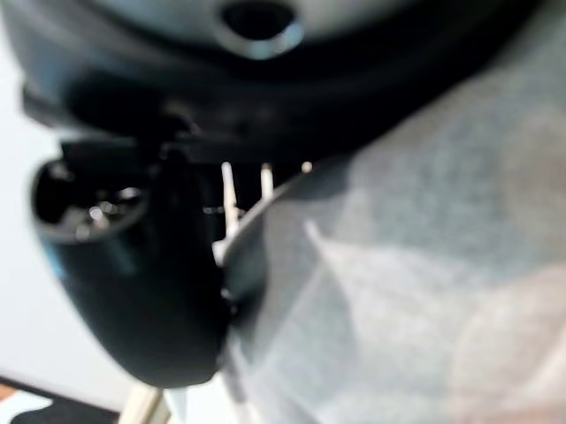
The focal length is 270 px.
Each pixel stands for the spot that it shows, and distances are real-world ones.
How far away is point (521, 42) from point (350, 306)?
0.060 meters

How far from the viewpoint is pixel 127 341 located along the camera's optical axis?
0.210 ft

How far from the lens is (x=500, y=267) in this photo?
52mm

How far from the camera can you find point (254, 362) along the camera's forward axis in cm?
7.2

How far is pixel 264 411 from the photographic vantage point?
0.073 m

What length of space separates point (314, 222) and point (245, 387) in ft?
0.167

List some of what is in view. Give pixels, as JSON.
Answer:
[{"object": "grey cloth", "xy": [424, 291]}]

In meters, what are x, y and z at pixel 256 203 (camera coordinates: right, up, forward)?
(-0.010, 0.007, 0.099)

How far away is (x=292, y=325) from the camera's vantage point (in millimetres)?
64

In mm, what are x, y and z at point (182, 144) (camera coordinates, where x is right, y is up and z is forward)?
(-23, 18, 62)

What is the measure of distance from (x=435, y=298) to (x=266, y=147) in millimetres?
51

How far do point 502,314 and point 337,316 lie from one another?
1.27 inches

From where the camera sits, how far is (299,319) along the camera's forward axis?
6.4 cm

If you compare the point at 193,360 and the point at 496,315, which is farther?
the point at 193,360

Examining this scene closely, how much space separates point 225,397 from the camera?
83 millimetres

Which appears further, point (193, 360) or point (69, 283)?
point (193, 360)

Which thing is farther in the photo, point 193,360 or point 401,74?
point 193,360

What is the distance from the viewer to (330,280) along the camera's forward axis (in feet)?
0.201
